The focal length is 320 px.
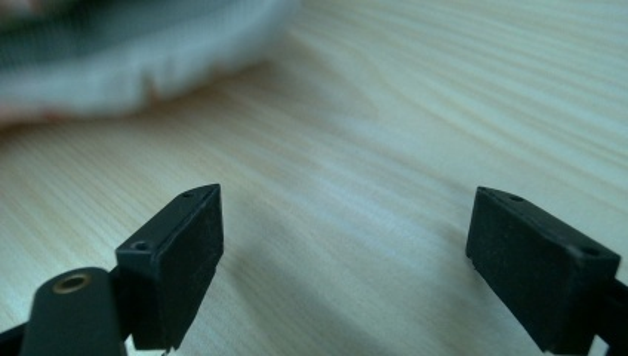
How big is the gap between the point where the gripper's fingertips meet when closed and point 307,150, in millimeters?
25

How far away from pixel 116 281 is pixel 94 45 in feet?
0.459

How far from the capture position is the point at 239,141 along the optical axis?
129mm

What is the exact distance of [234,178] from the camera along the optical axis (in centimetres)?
12.2

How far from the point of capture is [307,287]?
103 mm

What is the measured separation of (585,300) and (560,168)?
7.2 centimetres

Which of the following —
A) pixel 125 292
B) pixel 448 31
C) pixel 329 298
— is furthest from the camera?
pixel 448 31

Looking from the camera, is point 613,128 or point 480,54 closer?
point 613,128

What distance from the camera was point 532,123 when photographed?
0.122 meters

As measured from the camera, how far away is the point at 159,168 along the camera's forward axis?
0.414 feet

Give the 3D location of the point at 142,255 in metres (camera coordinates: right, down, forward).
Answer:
(-0.031, 0.014, 0.059)

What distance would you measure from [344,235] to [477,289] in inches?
1.74

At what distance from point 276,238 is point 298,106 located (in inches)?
2.22

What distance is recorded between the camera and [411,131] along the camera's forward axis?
125 mm

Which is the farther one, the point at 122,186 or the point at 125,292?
the point at 122,186

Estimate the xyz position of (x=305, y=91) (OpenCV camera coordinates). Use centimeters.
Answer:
(-0.3, -3.7, 13.7)

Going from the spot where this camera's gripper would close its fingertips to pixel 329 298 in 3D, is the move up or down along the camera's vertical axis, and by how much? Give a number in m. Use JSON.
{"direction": "down", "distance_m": 0.029}

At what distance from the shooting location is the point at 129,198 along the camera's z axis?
121 millimetres

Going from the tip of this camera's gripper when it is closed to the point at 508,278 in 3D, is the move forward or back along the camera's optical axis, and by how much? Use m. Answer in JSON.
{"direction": "back", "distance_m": 0.039}

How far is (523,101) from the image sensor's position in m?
0.127

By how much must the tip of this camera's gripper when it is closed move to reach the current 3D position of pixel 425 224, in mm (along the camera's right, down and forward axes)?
(29, 7, -4)

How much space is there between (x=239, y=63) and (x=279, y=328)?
0.113 m

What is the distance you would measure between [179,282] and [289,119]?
8.1cm

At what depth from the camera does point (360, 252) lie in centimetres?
10.6

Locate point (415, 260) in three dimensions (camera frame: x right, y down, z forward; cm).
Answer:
(3.3, 2.6, 10.4)

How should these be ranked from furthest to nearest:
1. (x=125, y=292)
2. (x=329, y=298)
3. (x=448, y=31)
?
(x=448, y=31) > (x=329, y=298) > (x=125, y=292)
